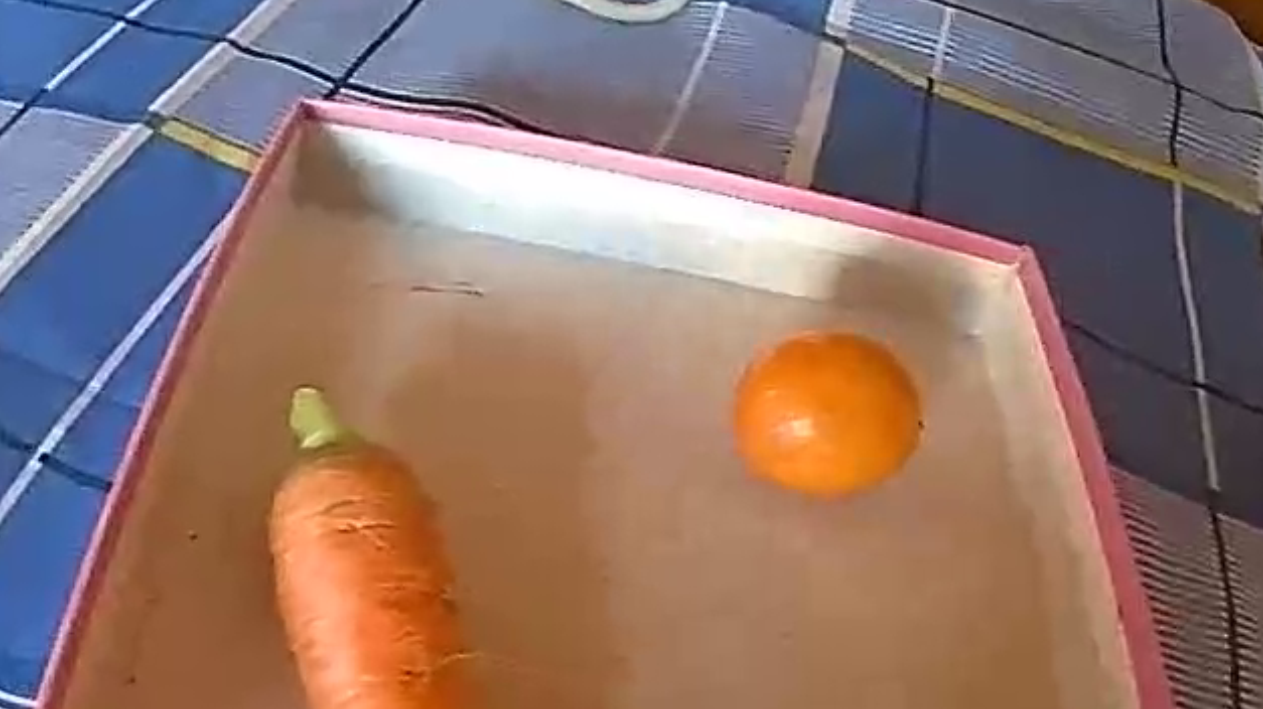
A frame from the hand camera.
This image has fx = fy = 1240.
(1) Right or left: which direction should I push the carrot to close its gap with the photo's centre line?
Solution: right
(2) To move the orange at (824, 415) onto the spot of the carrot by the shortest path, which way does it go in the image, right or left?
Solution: left
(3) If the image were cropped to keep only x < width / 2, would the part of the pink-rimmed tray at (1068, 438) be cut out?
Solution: yes
